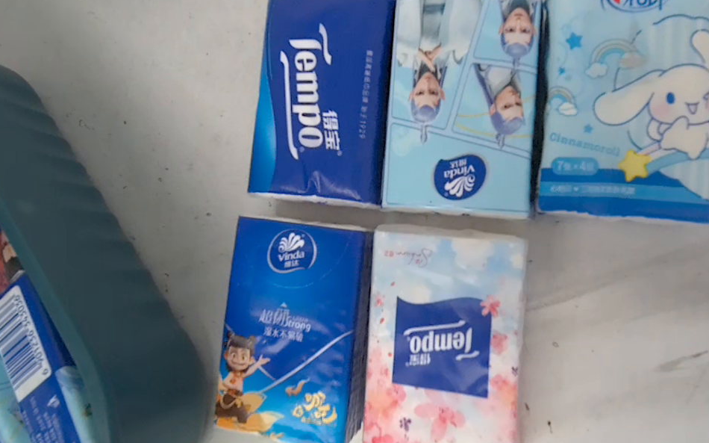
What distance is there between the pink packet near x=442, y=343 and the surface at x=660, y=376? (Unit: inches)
approximately 3.0 inches
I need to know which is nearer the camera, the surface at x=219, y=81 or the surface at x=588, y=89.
the surface at x=588, y=89
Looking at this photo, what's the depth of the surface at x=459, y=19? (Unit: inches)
approximately 6.5 inches
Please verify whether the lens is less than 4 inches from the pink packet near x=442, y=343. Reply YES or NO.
NO
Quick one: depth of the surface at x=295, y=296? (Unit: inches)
approximately 7.3 inches
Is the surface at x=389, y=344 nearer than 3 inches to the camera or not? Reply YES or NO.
NO
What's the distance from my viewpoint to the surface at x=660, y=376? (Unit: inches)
approximately 6.4 inches
